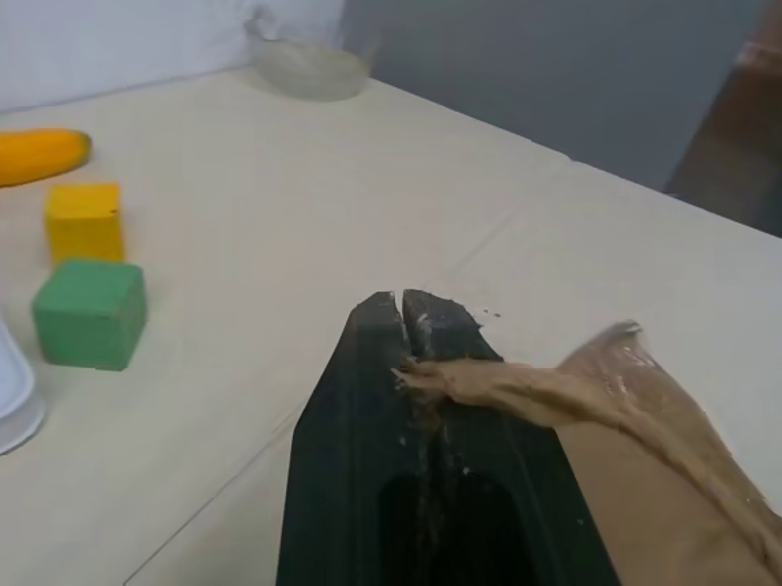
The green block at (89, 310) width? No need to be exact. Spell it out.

Six centimetres.

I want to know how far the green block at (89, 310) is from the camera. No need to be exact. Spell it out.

Twenty-six centimetres.

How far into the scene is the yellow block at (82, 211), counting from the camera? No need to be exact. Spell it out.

Thirty-three centimetres.

